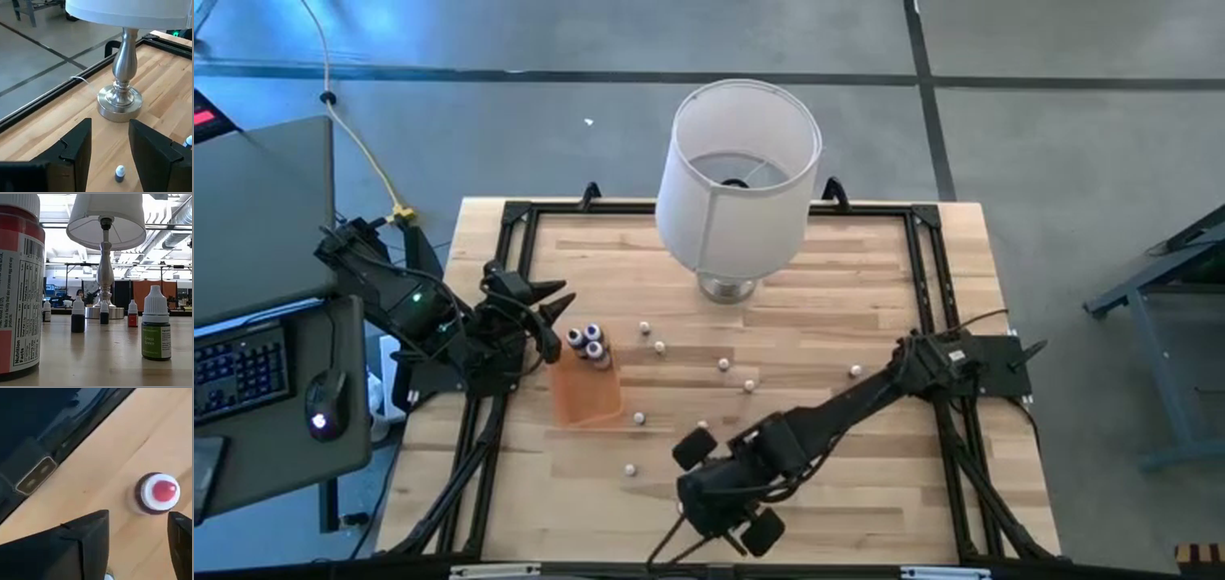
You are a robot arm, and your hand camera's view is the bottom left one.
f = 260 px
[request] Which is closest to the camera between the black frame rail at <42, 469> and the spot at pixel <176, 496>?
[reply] The spot at pixel <176, 496> is the nearer one.
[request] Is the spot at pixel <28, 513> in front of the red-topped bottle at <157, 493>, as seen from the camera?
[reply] Nope.
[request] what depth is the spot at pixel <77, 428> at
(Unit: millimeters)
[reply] It's roughly 278 millimeters from the lens.
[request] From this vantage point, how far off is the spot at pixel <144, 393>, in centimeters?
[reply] Close to 28.5 centimeters.
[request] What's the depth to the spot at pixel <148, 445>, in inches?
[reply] Roughly 11.0 inches.
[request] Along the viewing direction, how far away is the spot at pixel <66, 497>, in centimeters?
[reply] The camera is 27.5 centimeters from the spot at pixel <66, 497>.
